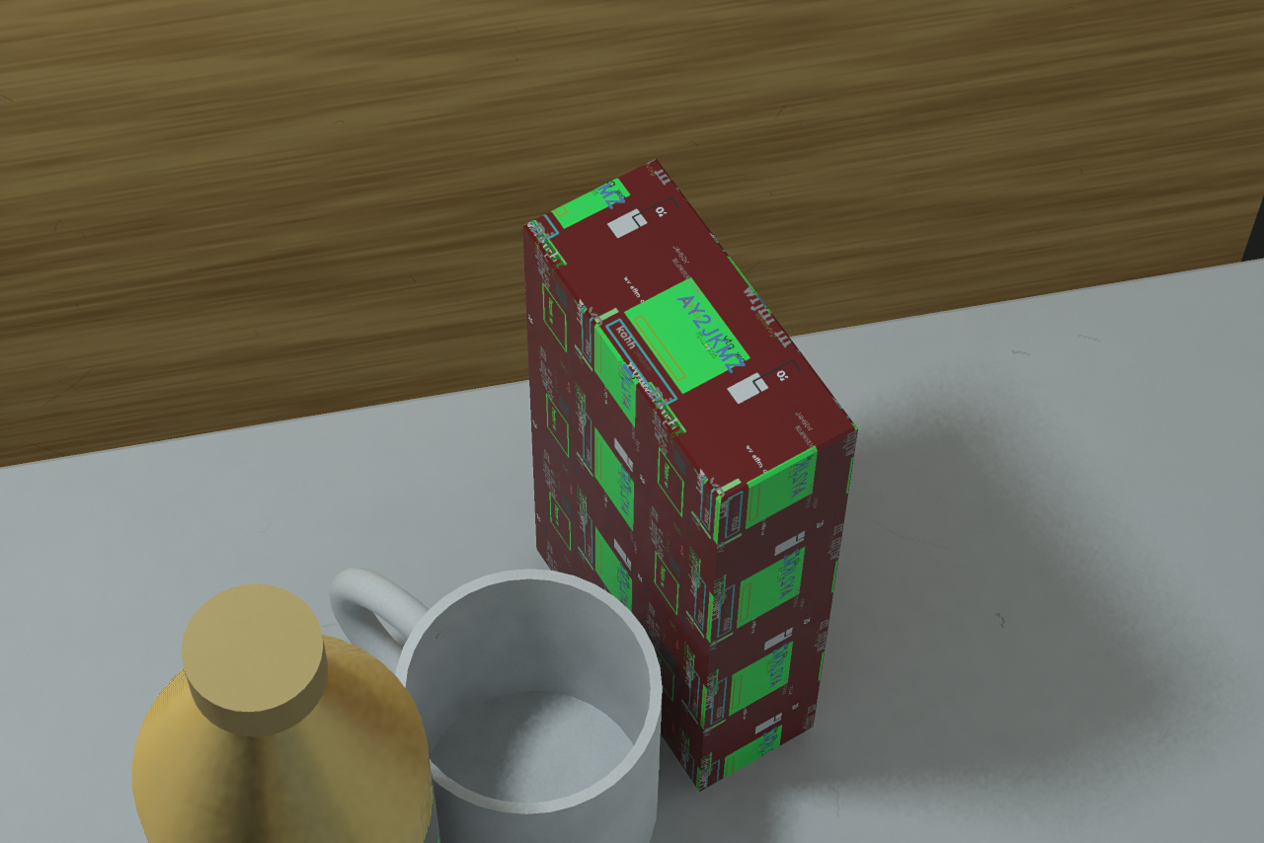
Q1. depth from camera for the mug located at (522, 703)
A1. Approx. 847 mm.

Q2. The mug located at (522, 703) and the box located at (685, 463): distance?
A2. Approx. 171 mm.

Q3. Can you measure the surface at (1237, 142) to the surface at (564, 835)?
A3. Approx. 541 mm.

